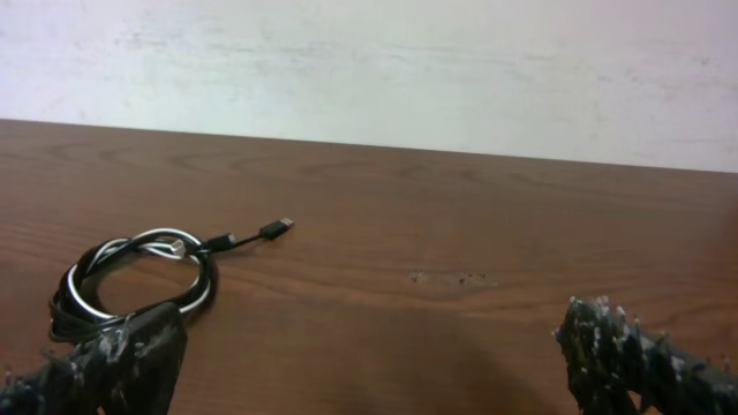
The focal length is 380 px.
**How much depth separates the surface at (x=299, y=208) from the surface at (x=560, y=91)?**
My estimate is 9.3 centimeters.

